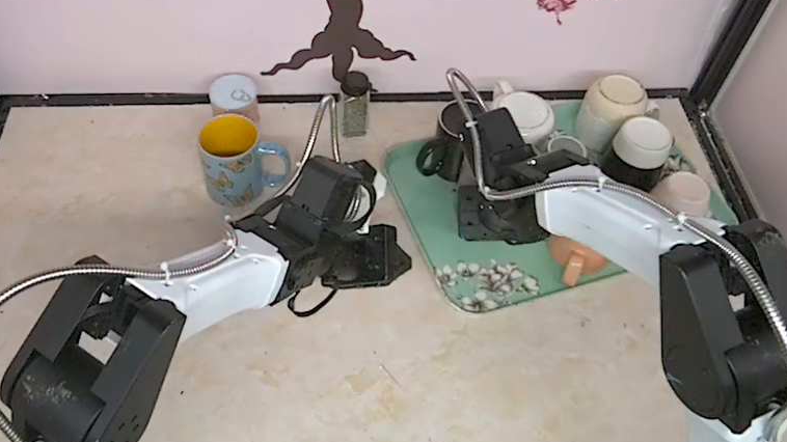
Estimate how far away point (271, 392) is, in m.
0.92
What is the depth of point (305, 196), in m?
0.77
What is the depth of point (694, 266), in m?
0.54
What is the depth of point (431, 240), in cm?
104.8
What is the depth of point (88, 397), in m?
0.51
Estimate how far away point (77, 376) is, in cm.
52.1
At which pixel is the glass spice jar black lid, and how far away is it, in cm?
(355, 86), 112.9 cm
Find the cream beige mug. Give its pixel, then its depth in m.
(611, 99), 1.106 m
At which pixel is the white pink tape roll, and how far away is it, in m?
(232, 93), 1.159 m
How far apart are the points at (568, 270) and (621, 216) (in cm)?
37.2
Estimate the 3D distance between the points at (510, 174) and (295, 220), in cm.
22.1
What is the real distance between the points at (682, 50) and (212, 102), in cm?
77.8
